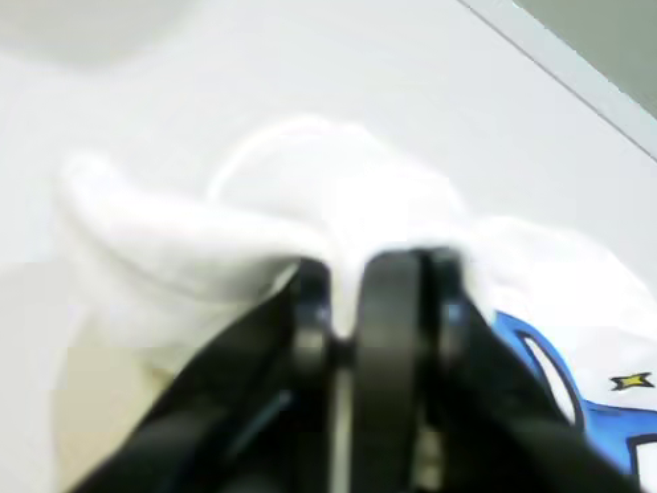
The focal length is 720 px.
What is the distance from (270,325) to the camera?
0.10m

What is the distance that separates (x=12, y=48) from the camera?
0.890 ft

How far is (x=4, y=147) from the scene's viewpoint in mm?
244

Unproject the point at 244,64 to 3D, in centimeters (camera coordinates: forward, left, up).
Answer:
(33.7, 3.7, 8.0)

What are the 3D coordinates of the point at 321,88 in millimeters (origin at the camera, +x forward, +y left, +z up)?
(357, 2, 75)

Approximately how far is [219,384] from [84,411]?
135 millimetres

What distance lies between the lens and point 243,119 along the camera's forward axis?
31.4 cm

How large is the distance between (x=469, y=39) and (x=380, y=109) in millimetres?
139

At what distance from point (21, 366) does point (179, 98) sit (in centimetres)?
13.6

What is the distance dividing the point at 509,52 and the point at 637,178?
4.97 inches

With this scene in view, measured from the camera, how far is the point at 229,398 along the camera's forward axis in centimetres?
8.2

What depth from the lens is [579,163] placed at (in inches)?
18.31

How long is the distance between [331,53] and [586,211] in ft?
0.59

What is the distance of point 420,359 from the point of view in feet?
0.31

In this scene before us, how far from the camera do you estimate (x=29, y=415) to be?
196 millimetres

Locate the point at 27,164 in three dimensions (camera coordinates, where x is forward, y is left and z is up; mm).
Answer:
(245, 97, 26)

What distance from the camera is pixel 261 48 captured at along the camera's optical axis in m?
0.35
